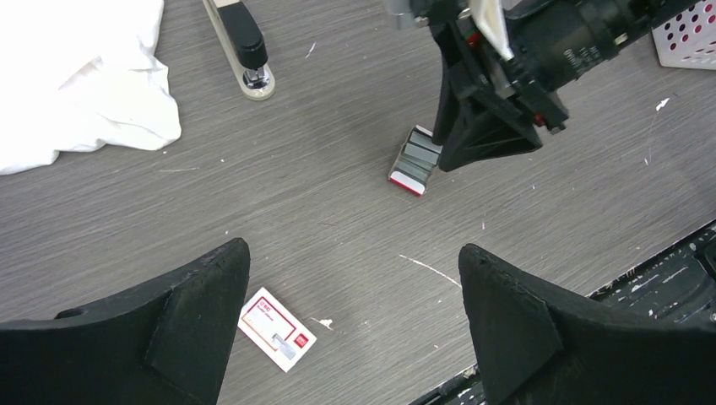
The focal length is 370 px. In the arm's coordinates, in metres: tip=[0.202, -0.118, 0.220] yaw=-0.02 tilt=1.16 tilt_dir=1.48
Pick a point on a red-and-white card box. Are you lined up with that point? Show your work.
Red-and-white card box: at (269, 325)
Where the gripper would land, going straight down: (324, 283)
Error right in the picture ~ -0.048 m
Error up in the picture ~ -0.037 m
Picture right, in the arm's axes = (cos(yaw), sin(yaw)) = (cos(-0.02), sin(-0.02)) = (1.000, -0.020)
Picture up, in the arm's axes = (-sin(yaw), cos(yaw)) = (0.020, 1.000)
Move = error right * picture right + error up * picture up = -0.048 * (1.000, -0.020) + (-0.037) * (0.020, 1.000) = (-0.049, -0.036) m
Target = tip + move = (0.202, -0.118) + (-0.049, -0.036) = (0.153, -0.154) m
Length of the move = sqrt((-0.049)**2 + (-0.036)**2) = 0.061 m
Lined up (within 0.02 m)? 0.061 >= 0.02, so no
